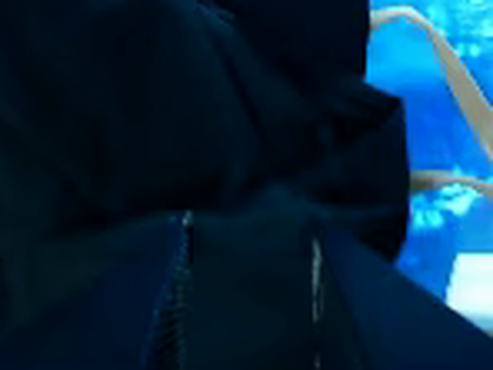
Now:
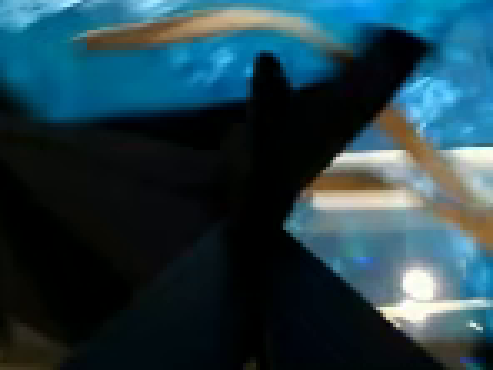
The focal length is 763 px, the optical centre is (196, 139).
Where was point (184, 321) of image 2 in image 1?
on the gripper
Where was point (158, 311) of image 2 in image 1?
on the gripper
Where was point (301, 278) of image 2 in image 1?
on the gripper
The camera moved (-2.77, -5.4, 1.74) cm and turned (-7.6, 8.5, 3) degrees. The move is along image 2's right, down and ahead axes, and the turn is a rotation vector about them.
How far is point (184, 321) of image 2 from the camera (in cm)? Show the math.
In image 1: it moves with the camera, so can't triangulate
Depth ≈ 11.4 cm
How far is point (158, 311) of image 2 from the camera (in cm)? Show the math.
In image 1: it moves with the camera, so can't triangulate
Depth ≈ 11.7 cm
